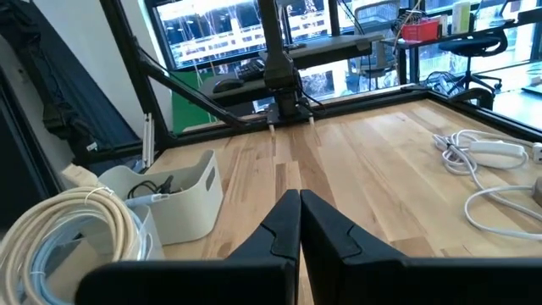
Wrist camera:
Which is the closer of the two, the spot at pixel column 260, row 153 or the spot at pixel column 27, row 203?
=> spot at pixel column 260, row 153
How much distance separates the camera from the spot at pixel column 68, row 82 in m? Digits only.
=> 2.573
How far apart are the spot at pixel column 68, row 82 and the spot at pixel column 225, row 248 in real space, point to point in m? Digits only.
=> 3.028
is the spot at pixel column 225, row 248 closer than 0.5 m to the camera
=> yes
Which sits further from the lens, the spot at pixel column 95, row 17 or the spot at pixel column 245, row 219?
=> spot at pixel column 95, row 17
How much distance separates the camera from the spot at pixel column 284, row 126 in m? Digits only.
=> 0.751
